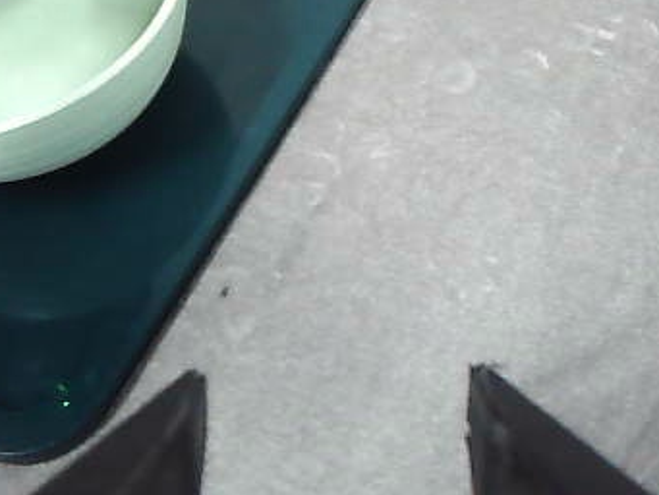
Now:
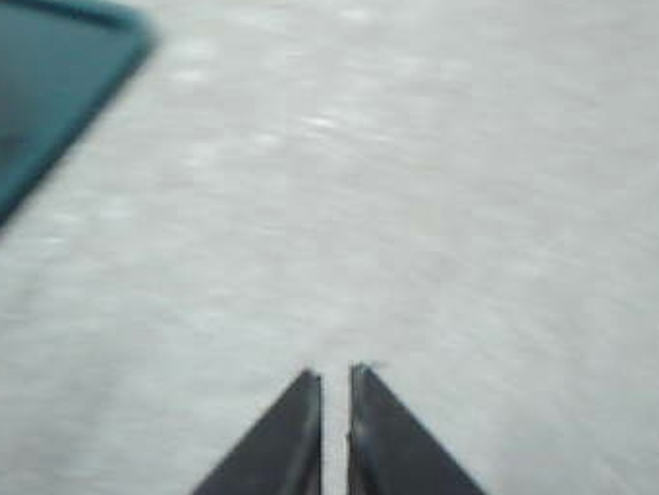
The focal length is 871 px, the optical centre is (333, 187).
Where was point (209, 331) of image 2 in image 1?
[483, 309]
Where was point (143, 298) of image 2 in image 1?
[412, 263]
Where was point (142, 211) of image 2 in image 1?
[404, 151]
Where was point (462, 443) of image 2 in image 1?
out of view
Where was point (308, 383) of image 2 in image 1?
on the gripper
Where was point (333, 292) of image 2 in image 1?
[619, 269]
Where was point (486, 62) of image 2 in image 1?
out of view
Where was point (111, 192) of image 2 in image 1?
[371, 125]
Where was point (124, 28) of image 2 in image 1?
out of view
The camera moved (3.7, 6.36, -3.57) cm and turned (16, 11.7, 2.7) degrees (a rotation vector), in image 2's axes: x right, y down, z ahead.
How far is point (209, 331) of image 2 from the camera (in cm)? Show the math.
In image 1: (483, 309)
Lens distortion: small
Corrected for the turn = (483, 309) rotated by (-16, -11.7, -2.7) degrees = (319, 567)
Parallax in y = 567 - 331 = 236 px
Pixels from centre = 567 - 187 = 380 px
Depth = (focal length * move down - pixels from centre * move ahead) / parallax = (871 * 6.36 - 380 * (-3.57)) / 236 = (5539.56 - (-1356.6)) / 236 = 6896.16 / 236 = 29.2 cm
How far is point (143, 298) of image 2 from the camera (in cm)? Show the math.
In image 1: (412, 263)
Lens distortion: small
Corrected for the turn = (412, 263) rotated by (-16, -11.7, -2.7) degrees = (241, 522)
Parallax in y = 522 - 298 = 224 px
Pixels from centre = 522 - 187 = 335 px
Depth = (focal length * move down - pixels from centre * move ahead) / parallax = (871 * 6.36 - 335 * (-3.57)) / 224 = (5539.56 - (-1195.95)) / 224 = 6735.51 / 224 = 30.1 cm
